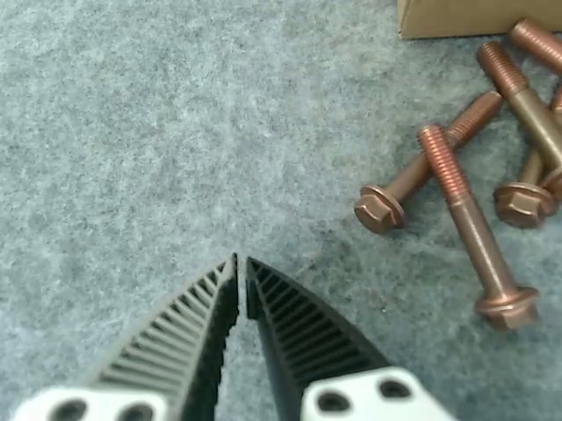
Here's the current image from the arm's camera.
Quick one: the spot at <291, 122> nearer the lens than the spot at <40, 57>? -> yes
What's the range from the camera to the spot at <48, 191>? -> 0.172 m
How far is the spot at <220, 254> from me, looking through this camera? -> 0.155 m
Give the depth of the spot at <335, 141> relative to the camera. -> 0.160 m
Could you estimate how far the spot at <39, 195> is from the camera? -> 0.172 m
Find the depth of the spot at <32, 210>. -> 0.171 m
